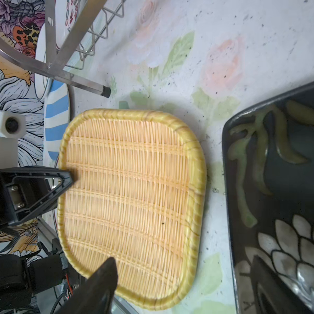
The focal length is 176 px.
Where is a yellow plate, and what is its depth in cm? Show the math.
Position in the image: (133, 190)
Endpoints: (126, 299), (135, 110)
Size in the image = √((135 - 126)² + (299 - 110)²) = 189 px
True size ≈ 20.5 cm
Depth = focal length × true size / size in the image = 176 × 20.5 / 189 = 19.1 cm
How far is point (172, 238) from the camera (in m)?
0.185
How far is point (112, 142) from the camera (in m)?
0.211
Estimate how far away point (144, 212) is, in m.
0.203
